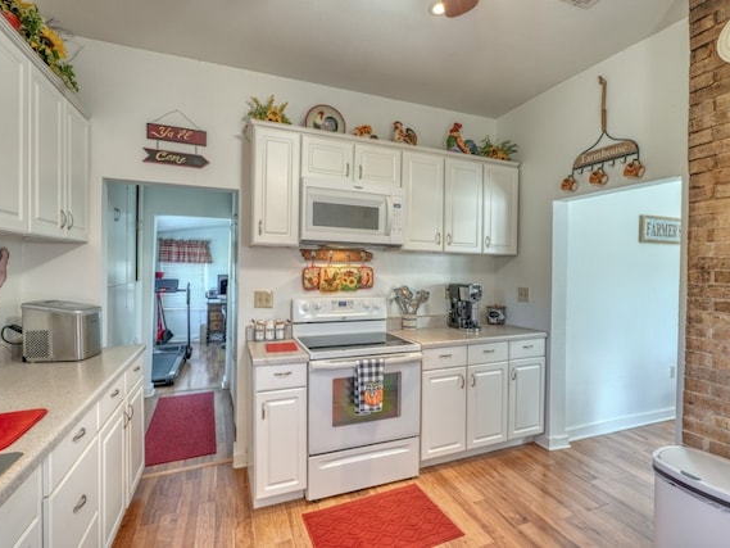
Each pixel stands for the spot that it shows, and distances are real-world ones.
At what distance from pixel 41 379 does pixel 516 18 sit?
3.05m

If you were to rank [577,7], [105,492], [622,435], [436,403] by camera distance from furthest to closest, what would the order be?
[622,435] → [436,403] → [577,7] → [105,492]

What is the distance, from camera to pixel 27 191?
1602 millimetres

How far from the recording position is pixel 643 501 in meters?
2.27

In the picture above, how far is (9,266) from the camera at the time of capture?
2.06 meters

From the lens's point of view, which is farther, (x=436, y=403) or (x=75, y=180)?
(x=436, y=403)

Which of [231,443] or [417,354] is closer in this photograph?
[417,354]

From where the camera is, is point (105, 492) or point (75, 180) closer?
point (105, 492)

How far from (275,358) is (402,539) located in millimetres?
1189

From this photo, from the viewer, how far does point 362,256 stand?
299 cm

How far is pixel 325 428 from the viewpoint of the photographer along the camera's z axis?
7.39 feet

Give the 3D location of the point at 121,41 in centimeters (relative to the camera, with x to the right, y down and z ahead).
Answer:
(-157, -150, 239)

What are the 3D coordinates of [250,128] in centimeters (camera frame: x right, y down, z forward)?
(-79, -101, 257)

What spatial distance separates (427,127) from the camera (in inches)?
128

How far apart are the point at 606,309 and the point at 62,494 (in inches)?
149

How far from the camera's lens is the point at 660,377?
3.48 meters

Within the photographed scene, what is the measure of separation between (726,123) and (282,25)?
2359 mm

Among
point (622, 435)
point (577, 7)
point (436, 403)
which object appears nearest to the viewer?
point (577, 7)

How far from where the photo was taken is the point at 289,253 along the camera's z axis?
280 centimetres

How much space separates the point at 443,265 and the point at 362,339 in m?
1.11

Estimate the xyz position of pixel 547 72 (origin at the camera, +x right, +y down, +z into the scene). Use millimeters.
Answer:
(1355, -1494, 2693)

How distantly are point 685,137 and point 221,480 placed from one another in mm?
3556

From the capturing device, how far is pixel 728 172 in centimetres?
165
